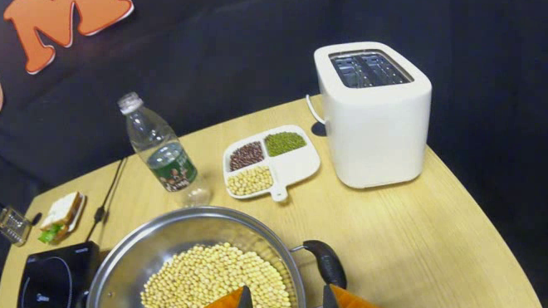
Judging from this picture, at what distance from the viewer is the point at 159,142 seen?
0.329 meters

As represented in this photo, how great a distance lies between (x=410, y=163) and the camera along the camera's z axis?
0.305 m

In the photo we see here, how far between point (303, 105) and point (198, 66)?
0.876 feet

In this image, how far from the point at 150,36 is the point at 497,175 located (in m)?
1.026

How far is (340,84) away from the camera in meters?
0.287

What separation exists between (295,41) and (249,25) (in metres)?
0.115

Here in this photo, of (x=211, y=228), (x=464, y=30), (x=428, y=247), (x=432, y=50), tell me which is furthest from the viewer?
(x=432, y=50)

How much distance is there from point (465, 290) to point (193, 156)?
1.742 ft

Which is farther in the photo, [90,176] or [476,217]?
[90,176]

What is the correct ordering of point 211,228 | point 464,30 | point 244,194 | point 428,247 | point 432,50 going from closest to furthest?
point 428,247 → point 211,228 → point 244,194 → point 464,30 → point 432,50

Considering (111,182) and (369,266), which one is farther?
(111,182)

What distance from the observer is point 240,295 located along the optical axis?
0.123 m

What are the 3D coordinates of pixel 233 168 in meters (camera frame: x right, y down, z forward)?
(-0.068, 0.028, 0.442)

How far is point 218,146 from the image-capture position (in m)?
0.543

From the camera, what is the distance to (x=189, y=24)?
49.9 cm

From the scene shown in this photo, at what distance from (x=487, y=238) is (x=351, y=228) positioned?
0.179m

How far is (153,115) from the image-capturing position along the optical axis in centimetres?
32.5

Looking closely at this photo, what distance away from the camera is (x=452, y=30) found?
527mm

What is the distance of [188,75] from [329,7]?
37.2 centimetres

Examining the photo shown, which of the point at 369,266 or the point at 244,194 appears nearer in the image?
the point at 369,266

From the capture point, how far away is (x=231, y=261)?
29.3cm

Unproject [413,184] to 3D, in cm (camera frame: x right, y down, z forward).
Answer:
(19.4, 4.5, 33.0)

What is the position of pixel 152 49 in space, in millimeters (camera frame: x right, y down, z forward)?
(-276, -274, 518)
